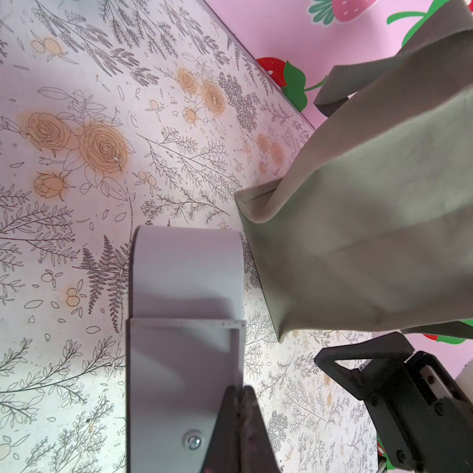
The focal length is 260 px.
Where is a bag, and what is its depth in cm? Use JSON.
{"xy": [394, 235], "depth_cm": 27.9}
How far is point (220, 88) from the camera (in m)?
0.356
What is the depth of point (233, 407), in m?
0.081
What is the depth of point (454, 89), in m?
0.217
